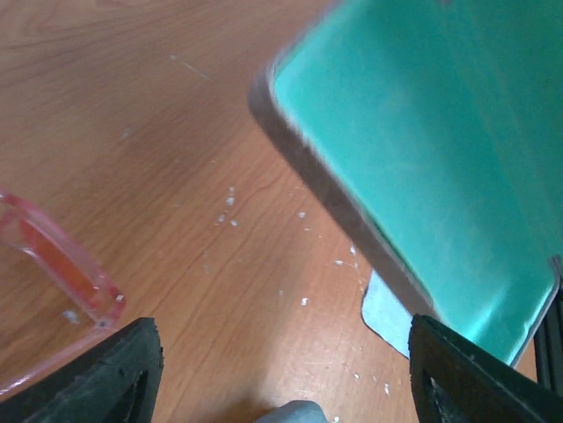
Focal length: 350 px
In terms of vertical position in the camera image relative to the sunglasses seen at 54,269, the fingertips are further down.
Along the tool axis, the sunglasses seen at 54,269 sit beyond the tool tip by 6.7 centimeters.
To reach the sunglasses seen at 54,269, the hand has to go left.
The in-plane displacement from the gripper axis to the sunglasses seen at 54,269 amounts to 11.2 centimeters to the left and 2.4 centimeters down.
